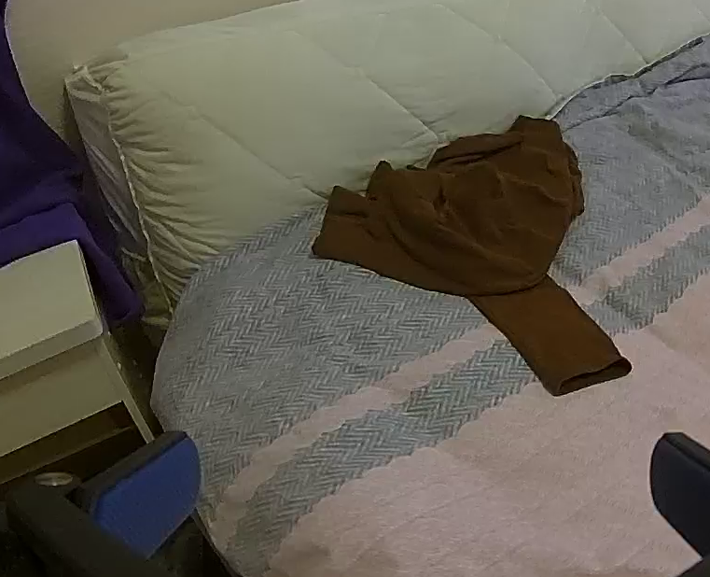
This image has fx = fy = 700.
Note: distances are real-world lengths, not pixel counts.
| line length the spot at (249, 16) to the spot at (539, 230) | 19.2 in |
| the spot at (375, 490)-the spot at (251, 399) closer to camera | The spot at (375, 490) |
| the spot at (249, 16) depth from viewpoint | 35.5 in |
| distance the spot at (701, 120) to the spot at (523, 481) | 28.8 in |
